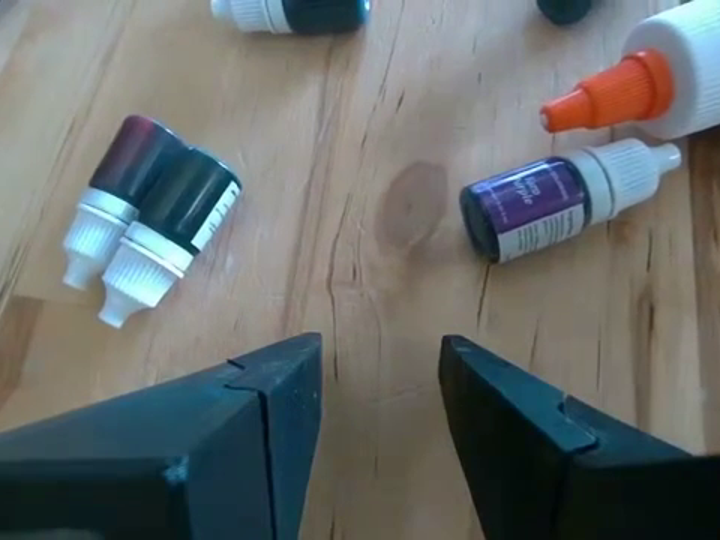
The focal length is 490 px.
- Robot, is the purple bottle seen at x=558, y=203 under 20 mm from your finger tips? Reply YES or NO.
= NO
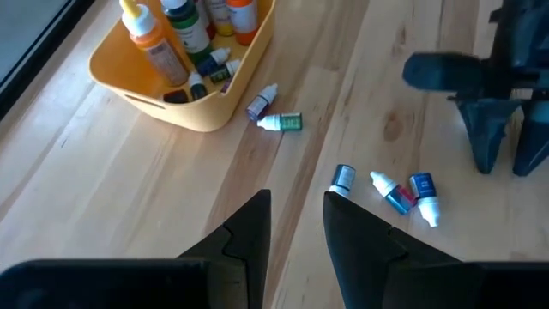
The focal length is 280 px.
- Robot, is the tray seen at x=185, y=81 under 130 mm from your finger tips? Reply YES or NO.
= NO
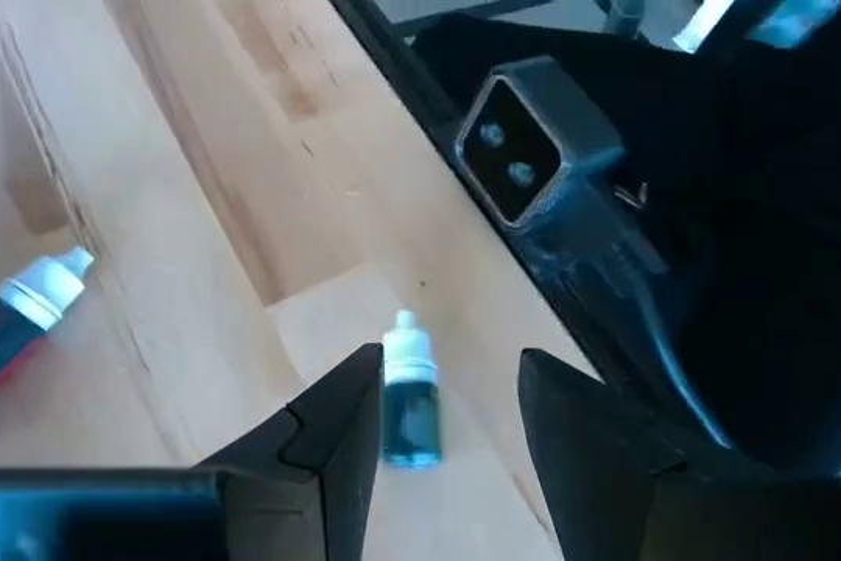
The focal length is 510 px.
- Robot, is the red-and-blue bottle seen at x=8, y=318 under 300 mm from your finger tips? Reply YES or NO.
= YES
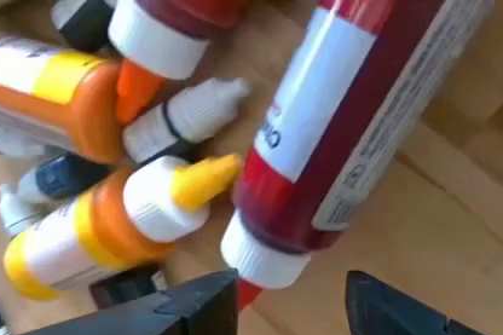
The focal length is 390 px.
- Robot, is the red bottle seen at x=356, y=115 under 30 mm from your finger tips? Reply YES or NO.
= NO
